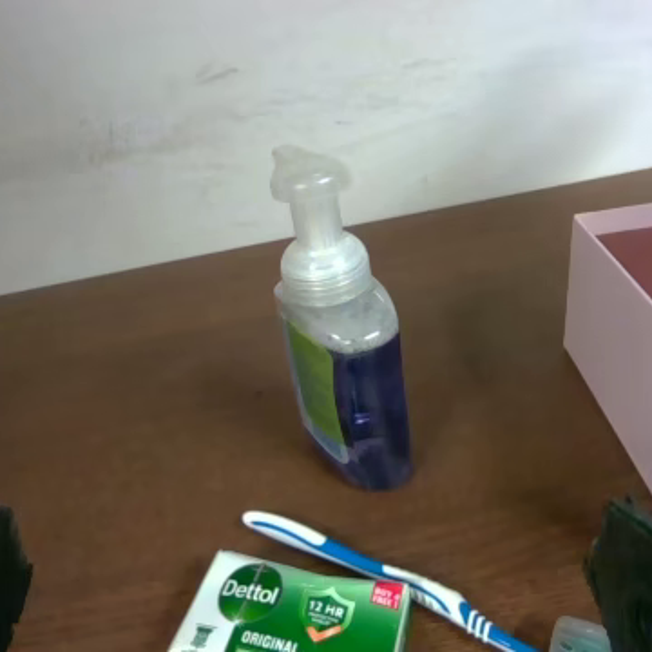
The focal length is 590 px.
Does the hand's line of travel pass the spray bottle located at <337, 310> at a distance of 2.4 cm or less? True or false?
false
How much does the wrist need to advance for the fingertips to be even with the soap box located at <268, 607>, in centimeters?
Looks like 9.1 cm.
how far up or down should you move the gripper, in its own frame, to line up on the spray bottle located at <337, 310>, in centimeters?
Go 3.5 cm down.
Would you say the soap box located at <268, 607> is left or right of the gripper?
Confirmed: left.
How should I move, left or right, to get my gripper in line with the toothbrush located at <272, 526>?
Looks like left.
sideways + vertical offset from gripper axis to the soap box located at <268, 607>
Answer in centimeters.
Aligning the claw with the soap box located at <268, 607> in the gripper frame takes 1.7 cm left and 13.2 cm down.
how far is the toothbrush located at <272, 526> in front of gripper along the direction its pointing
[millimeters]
Approx. 151 mm.
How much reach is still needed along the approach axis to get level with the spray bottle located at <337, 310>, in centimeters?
16.6 cm in the pointing direction.
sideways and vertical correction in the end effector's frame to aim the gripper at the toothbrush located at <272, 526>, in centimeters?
Move the gripper 2.0 cm left and 14.8 cm down.
